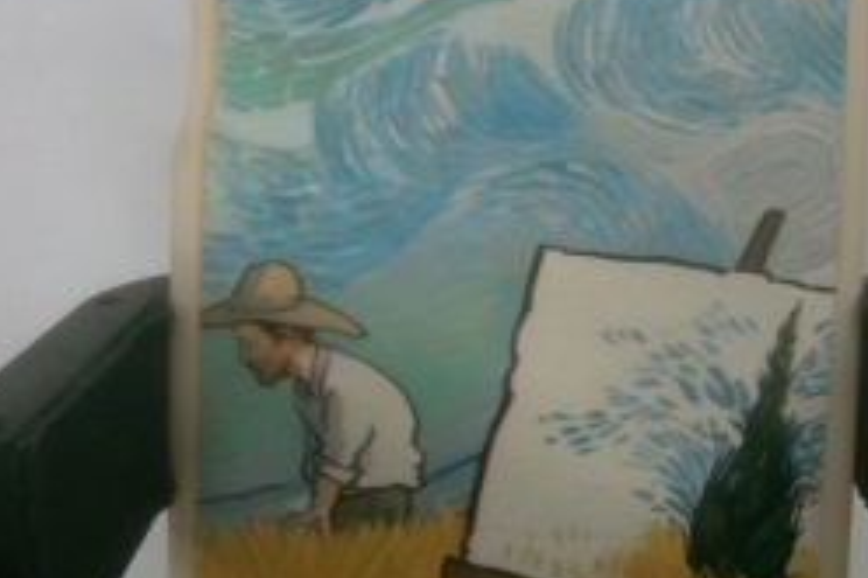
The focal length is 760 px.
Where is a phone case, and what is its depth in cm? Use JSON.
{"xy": [519, 187], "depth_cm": 7.5}
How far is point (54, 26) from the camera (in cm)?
17.0
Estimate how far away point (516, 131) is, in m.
0.07
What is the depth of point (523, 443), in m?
0.08
